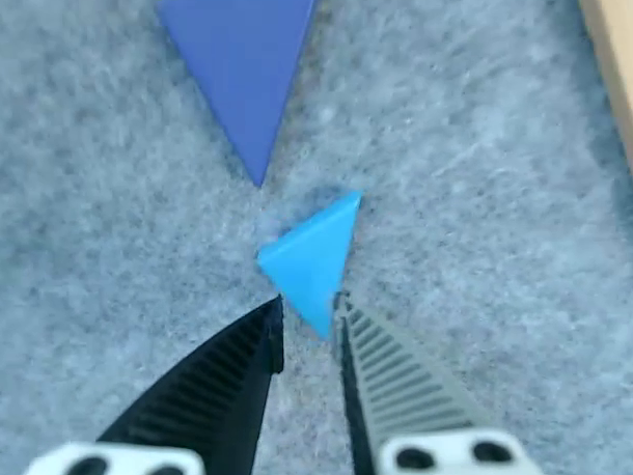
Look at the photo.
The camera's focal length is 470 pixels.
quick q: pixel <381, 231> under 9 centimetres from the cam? Nope.
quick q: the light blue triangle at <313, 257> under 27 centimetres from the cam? Yep.
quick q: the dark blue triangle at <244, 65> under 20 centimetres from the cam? Yep.
